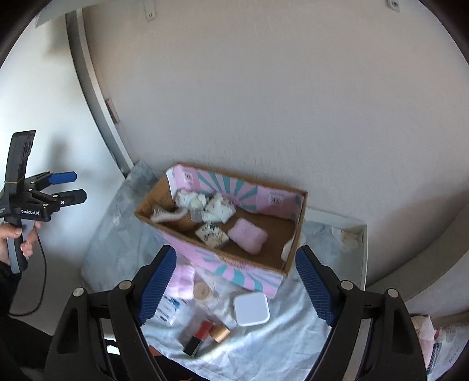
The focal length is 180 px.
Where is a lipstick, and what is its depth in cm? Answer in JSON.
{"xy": [197, 336], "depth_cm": 23.3}
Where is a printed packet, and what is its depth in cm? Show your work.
Location: (212, 233)
Opposite edges: (201, 225), (222, 246)
Size in the image = √((222 - 201)² + (246 - 225)²) = 30 px
Physical size ≈ 6.2 cm
Distance = focal length × physical size / size in the image = 180 × 6.2 / 30 = 37.2 cm
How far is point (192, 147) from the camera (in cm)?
37.4
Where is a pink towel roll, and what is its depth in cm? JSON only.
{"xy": [248, 236], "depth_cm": 33.1}
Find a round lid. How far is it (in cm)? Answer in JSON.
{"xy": [202, 291], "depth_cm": 28.5}
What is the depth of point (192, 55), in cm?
21.8
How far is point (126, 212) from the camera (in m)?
0.456
